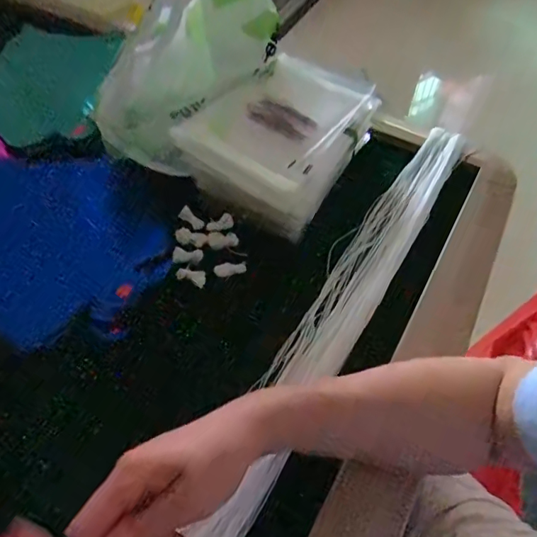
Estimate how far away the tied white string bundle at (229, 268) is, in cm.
49.1
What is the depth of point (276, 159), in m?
0.514
